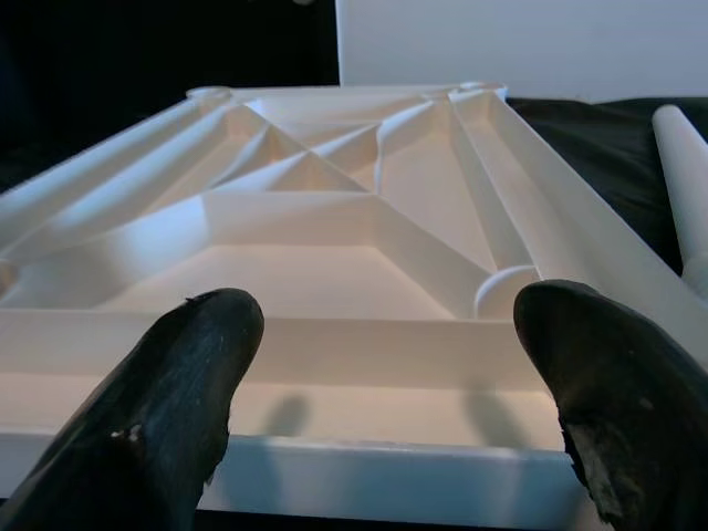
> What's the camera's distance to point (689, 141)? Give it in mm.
328 mm
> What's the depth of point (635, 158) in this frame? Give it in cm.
36.1 cm
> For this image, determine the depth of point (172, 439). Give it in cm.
6.3 cm
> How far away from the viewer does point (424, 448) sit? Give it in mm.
105 mm
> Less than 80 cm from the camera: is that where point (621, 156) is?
yes
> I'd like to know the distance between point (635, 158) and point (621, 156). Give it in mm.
11 mm
